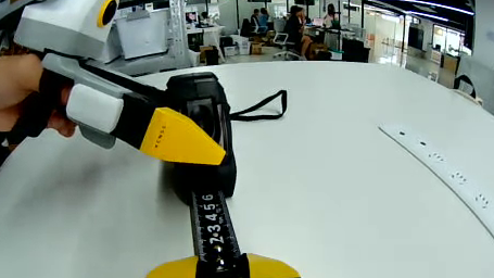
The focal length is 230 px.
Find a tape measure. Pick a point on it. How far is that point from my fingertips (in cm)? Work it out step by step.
Where the fingertips would meet: pixel (231, 251), depth ≈ 12.5 cm
Tape measure: pixel (216, 248), depth ≈ 11.7 cm
Ahead = object depth - fingertip depth = 11.7 - 12.5 = -0.8 cm
Right of the fingertips ≈ -0.8 cm
Down from the fingertips ≈ -0.6 cm
Total distance = √(ahead² + right² + down²) = √((-0.8)² + (-0.8)² + (-0.6)²) = 1.3 cm
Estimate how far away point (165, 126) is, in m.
0.13
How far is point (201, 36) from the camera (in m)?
3.93
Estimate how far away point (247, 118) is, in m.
0.29
